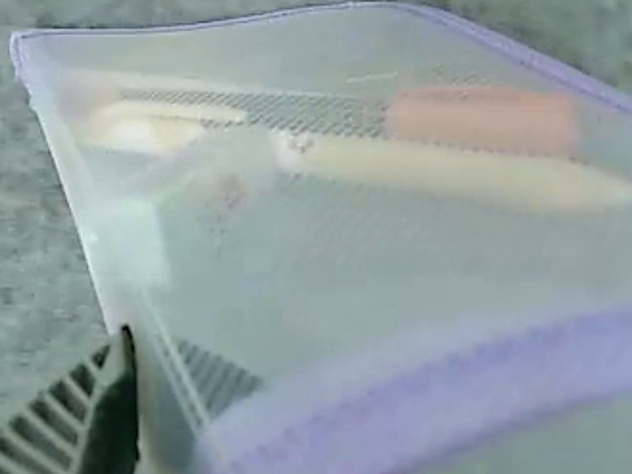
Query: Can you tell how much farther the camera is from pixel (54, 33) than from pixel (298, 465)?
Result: approx. 169mm
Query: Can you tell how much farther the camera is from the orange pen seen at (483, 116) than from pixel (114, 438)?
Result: approx. 139mm
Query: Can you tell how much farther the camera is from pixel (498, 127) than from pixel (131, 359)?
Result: approx. 123mm
